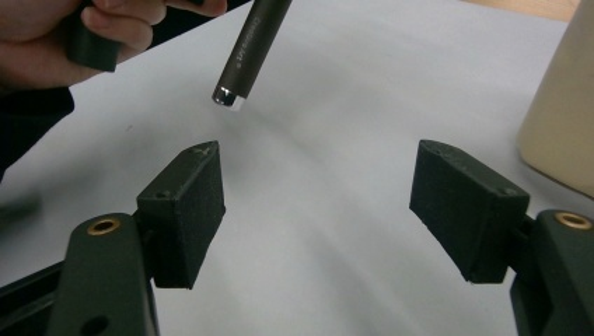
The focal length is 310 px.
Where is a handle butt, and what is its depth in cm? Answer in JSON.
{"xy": [91, 49], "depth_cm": 16.9}
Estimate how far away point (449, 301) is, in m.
0.148
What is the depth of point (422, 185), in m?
0.103
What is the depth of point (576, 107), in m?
0.139
